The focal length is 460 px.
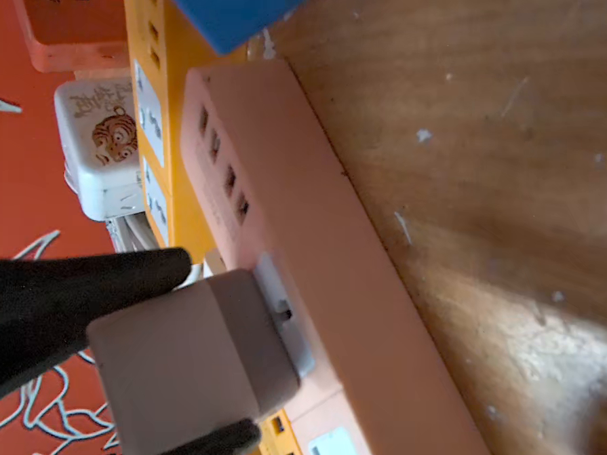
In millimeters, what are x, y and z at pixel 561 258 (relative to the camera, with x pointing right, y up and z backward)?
(50, -6, -82)

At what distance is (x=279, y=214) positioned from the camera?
0.127 metres

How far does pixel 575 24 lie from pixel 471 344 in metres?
0.072

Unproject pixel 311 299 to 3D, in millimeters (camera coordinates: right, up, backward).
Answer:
(3, -17, -118)

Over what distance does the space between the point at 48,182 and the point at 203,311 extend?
67.1cm

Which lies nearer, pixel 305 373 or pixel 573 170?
pixel 573 170

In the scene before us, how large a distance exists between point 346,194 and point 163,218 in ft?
0.445

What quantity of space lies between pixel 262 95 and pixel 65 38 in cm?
18.1

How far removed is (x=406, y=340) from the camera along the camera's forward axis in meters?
0.120

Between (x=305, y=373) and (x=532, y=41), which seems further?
(x=305, y=373)

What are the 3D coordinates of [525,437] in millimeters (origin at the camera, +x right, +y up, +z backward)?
(53, -47, -100)

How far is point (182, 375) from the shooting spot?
0.124m

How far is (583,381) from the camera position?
83 millimetres

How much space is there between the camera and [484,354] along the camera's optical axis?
0.349 feet

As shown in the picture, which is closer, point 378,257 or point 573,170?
point 573,170

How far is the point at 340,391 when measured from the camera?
111mm

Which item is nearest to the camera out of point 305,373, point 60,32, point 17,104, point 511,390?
point 511,390

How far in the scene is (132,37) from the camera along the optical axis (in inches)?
8.08

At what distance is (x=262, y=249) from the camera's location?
0.131 meters

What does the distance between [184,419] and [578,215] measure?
102 mm

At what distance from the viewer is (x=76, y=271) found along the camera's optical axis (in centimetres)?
11.3

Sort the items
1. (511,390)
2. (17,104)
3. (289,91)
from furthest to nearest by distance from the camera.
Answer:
1. (17,104)
2. (289,91)
3. (511,390)

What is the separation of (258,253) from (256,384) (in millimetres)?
34
